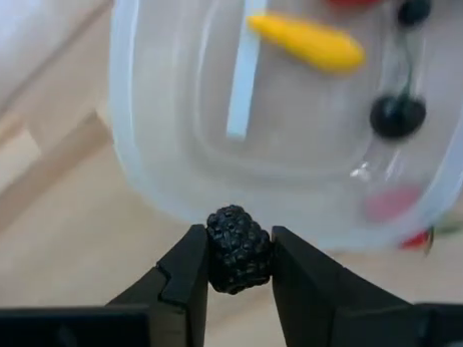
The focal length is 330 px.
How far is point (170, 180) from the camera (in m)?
0.225
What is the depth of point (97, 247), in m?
0.247
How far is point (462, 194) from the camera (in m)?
0.193
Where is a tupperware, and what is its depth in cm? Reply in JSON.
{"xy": [155, 171], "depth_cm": 22.7}
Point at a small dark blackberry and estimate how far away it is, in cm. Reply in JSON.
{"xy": [238, 250], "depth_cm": 10.3}
